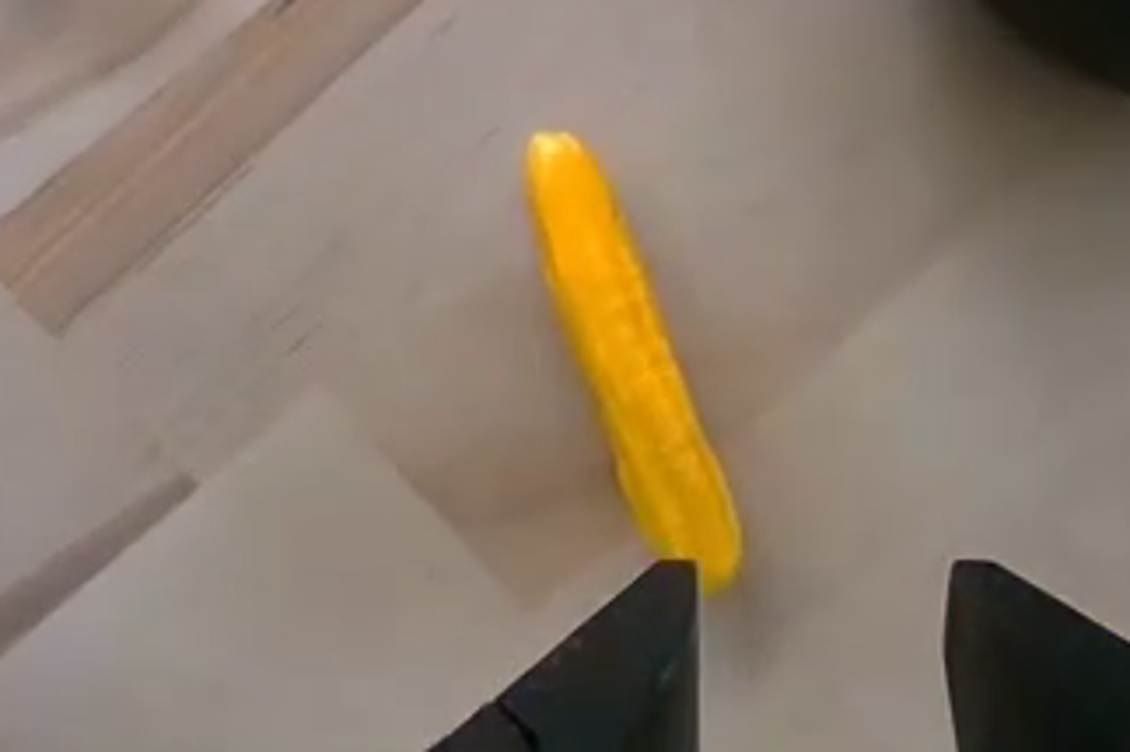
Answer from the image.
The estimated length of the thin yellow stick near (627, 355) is 7cm.
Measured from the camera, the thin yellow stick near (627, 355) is 15cm away.
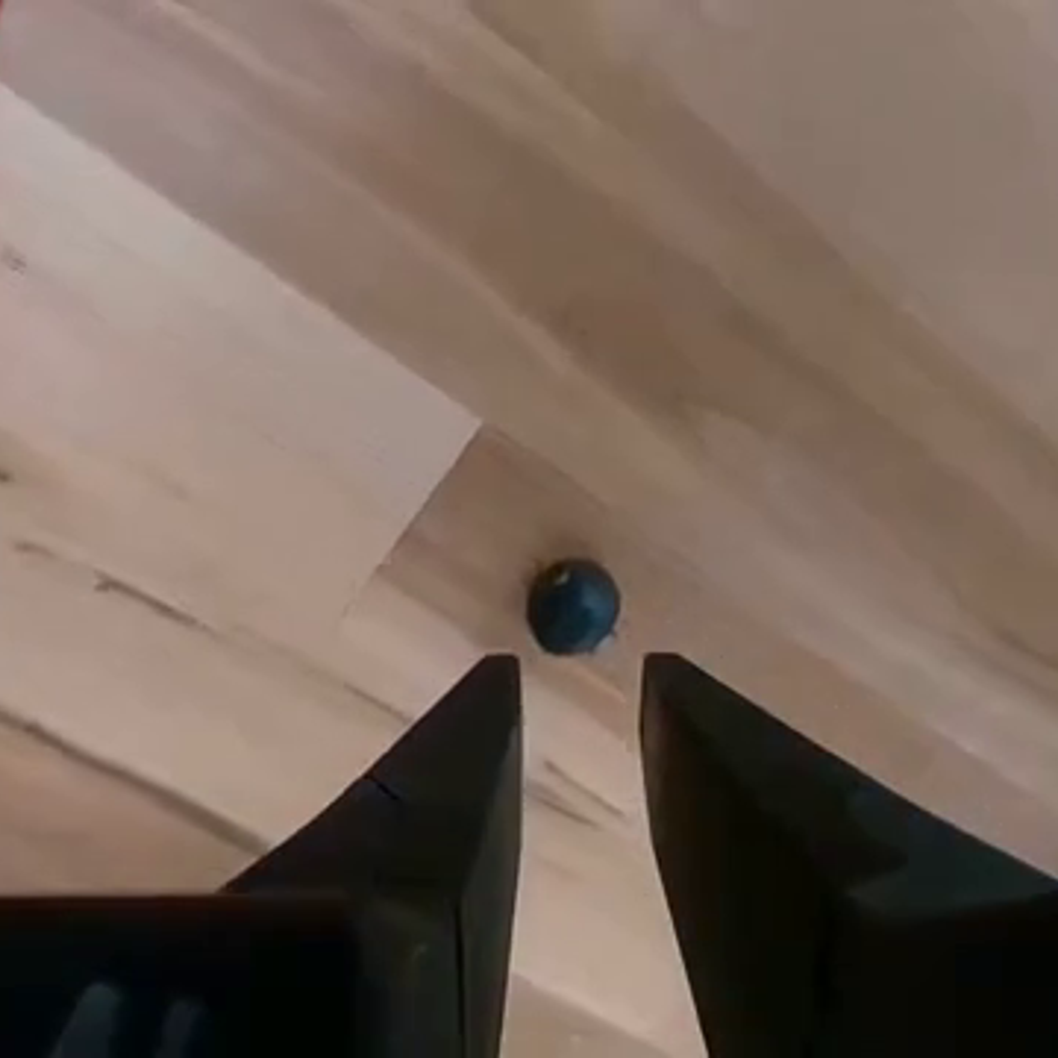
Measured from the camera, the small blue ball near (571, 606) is 15cm away.
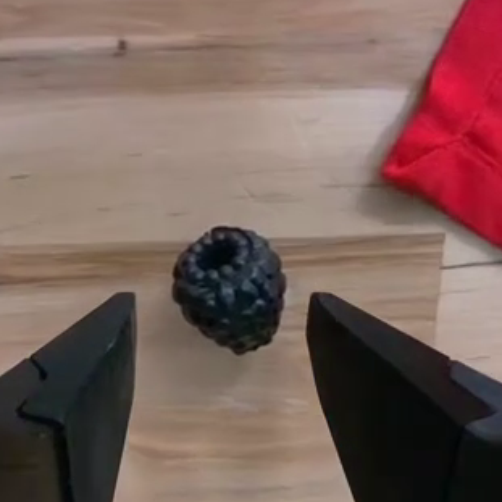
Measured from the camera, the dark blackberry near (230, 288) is 10cm away.
